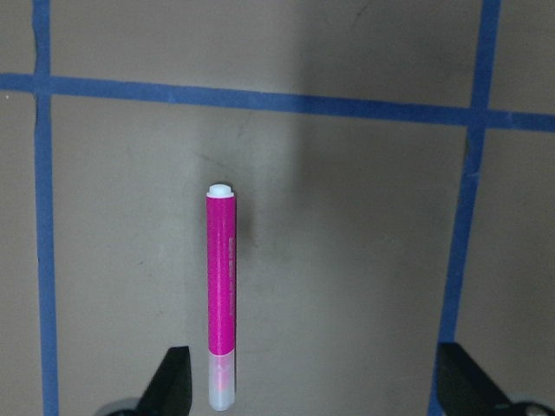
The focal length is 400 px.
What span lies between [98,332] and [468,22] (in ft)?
0.903

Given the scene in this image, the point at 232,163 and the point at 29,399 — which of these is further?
the point at 29,399

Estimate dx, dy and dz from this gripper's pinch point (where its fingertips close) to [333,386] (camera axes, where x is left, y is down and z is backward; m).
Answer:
(-0.021, 0.053, -0.091)

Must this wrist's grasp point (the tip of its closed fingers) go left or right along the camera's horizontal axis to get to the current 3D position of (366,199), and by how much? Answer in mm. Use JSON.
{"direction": "right", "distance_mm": 37}

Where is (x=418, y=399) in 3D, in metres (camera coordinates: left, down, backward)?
(-0.087, 0.120, -0.253)

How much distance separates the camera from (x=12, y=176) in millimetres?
226

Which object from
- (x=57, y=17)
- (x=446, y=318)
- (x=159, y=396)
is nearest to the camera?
(x=159, y=396)

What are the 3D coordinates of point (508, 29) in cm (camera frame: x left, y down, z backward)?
(-12.3, -9.7, -21.4)

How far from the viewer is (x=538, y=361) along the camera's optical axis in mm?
249

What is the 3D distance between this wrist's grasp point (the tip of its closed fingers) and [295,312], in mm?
82

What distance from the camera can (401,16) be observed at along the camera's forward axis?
8.40 inches

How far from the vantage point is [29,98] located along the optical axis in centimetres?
21.8

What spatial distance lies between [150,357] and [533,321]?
0.235 metres

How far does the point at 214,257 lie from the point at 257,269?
0.029 m

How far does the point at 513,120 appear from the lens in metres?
0.222

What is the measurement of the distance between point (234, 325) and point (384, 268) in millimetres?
94

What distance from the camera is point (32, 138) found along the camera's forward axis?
0.729 ft

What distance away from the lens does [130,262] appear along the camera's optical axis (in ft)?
0.774

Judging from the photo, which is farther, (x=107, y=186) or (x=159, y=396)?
(x=107, y=186)

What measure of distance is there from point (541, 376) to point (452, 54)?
0.670 feet

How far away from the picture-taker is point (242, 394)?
0.252 metres

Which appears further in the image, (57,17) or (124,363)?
(124,363)

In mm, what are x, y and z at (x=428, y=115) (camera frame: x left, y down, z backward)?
(-82, -52, -221)

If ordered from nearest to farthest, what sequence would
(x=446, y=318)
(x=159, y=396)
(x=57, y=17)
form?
(x=159, y=396), (x=57, y=17), (x=446, y=318)

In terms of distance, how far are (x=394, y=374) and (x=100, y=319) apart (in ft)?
0.601

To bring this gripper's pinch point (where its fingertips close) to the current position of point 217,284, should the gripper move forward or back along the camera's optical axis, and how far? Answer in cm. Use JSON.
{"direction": "forward", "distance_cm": 6.4}

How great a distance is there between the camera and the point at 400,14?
213mm
